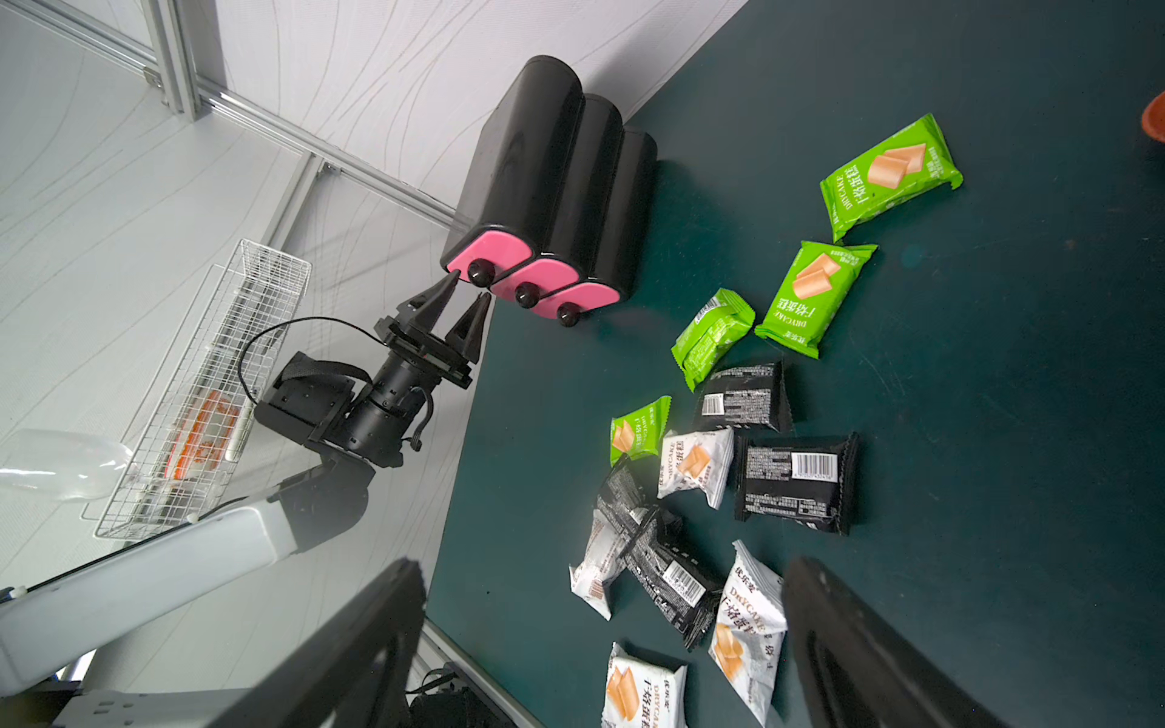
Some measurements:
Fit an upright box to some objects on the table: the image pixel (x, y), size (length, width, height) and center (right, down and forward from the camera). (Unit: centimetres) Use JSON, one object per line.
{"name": "white snack packet", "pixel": [702, 460], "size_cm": [6.3, 5.3, 2.3], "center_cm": [8.6, 7.4, 32.5]}

